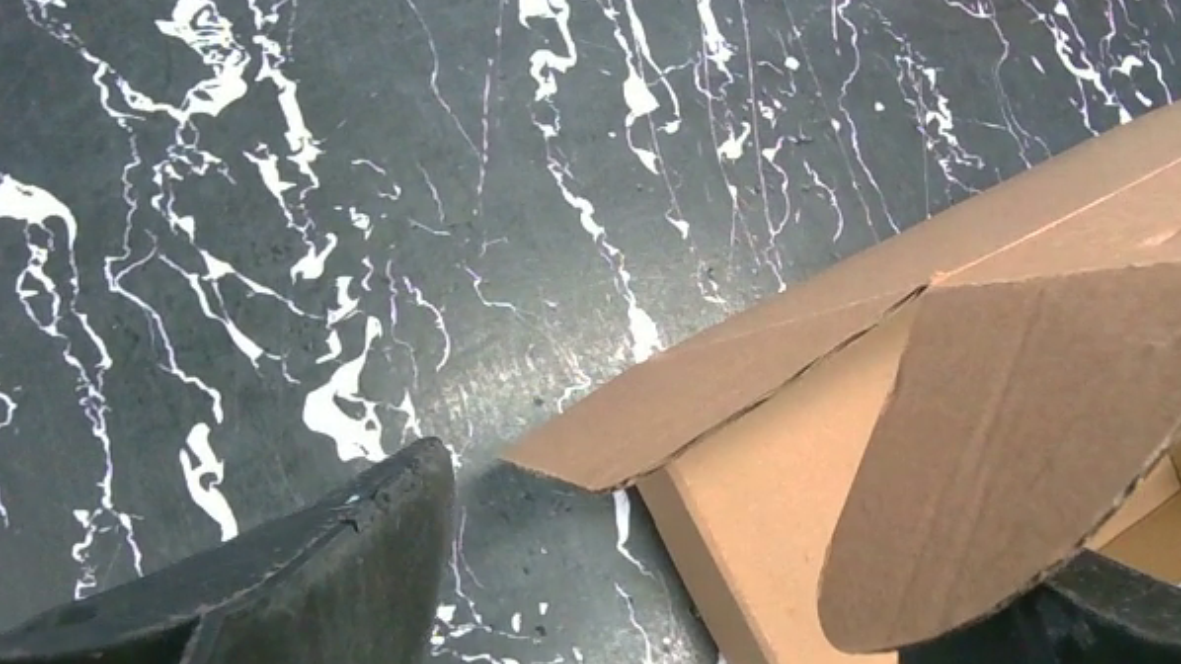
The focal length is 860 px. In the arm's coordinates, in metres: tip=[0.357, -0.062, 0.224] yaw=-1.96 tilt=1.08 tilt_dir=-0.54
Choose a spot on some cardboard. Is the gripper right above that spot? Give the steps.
Cardboard: pixel (818, 435)
Where the gripper would land: (519, 487)
Gap right in the picture ≈ 0.131 m
Gap up in the picture ≈ 0.025 m
Picture right, in the arm's axes = (cos(yaw), sin(yaw)) = (cos(-1.96), sin(-1.96)) = (-0.379, -0.925)
Picture up, in the arm's axes = (-sin(yaw), cos(yaw)) = (0.925, -0.379)
Move = gap right × picture right + gap up × picture up = 0.131 × (-0.379, -0.925) + 0.025 × (0.925, -0.379) = (-0.027, -0.131) m
New position = tip + move = (0.357, -0.062) + (-0.027, -0.131) = (0.330, -0.193) m
Distance to move = √((-0.027)² + (-0.131)²) = 0.134 m
Lined up (within 0.02 m)? 0.134 ≥ 0.02, so no
